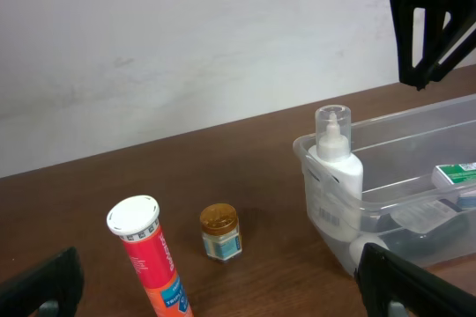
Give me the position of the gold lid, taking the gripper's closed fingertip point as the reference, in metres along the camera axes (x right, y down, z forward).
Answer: [-0.003, 0.025, 0.201]
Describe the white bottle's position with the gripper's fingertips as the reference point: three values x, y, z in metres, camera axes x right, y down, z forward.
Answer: [0.100, -0.039, 0.166]
